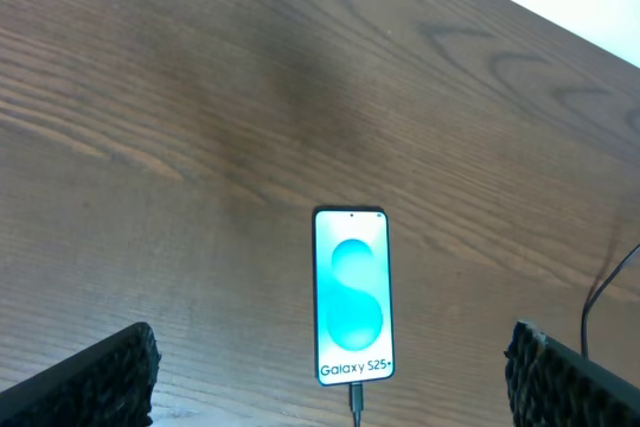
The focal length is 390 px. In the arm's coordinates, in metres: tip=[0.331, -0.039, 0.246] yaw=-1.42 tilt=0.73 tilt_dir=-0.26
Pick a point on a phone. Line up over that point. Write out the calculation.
Phone: pixel (351, 227)
Spot straight below the gripper: (236, 309)
Offset right in the picture ≈ 0.101 m
Offset up in the picture ≈ 0.077 m
Picture right, in the arm's axes = (cos(yaw), sin(yaw)) = (cos(-1.42), sin(-1.42)) = (0.150, -0.989)
Picture up, in the arm's axes = (-sin(yaw), cos(yaw)) = (0.989, 0.150)
Move = offset right × picture right + offset up × picture up = 0.101 × (0.150, -0.989) + 0.077 × (0.989, 0.150) = (0.091, -0.088) m
Target = tip + move = (0.331, -0.039) + (0.091, -0.088) = (0.422, -0.127) m
Distance to move = √(0.091² + (-0.088)²) = 0.127 m
Already lined up (within 0.02 m)? 0.127 ≥ 0.02, so no
